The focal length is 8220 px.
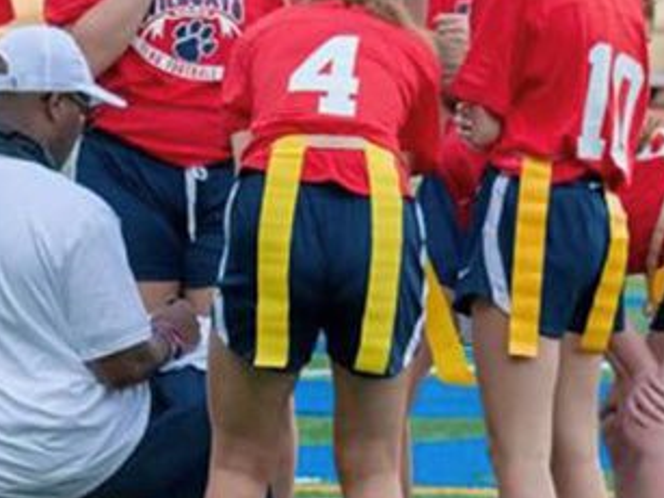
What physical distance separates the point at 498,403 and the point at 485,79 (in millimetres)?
634

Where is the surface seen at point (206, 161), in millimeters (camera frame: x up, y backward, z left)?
(181, -17029, 260)

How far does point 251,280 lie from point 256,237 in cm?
8

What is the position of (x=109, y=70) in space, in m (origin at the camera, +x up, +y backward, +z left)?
(0.37, -17.02, 0.46)

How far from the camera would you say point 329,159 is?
49.4 feet

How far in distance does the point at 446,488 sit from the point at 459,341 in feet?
22.8

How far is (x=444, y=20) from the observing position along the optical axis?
1676 cm

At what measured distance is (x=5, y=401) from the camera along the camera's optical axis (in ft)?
51.3

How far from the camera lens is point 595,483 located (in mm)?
16098

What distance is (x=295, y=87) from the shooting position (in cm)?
1516

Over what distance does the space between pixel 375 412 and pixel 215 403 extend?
306mm

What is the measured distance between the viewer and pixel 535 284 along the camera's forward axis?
15638mm

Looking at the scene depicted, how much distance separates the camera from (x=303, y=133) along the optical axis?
1513 centimetres

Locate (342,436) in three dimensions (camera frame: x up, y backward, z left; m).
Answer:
(-0.35, -15.39, -0.02)

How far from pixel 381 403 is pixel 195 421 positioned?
0.58 m

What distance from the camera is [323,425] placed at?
25.5m

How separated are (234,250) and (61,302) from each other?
57cm

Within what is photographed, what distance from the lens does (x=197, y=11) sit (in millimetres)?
17025
